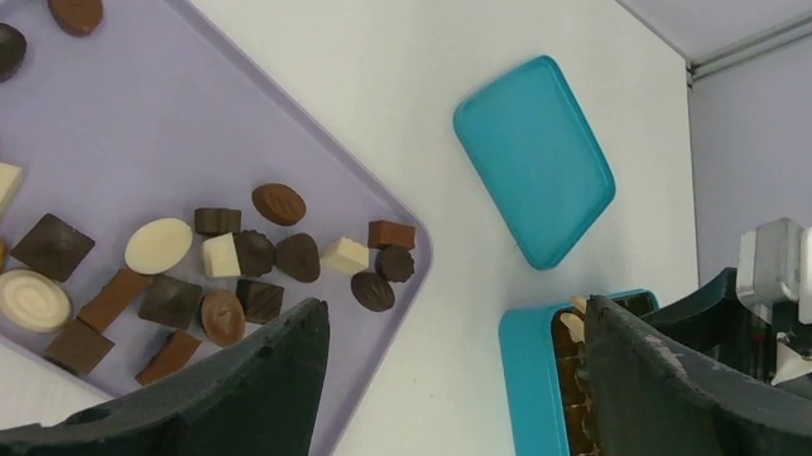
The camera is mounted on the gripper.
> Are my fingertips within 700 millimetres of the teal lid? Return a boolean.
true
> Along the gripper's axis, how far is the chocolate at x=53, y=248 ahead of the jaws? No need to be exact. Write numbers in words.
ninety-two millimetres
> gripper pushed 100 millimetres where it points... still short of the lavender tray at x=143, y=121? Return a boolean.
true
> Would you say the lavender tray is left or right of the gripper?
left
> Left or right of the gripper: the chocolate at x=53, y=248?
left
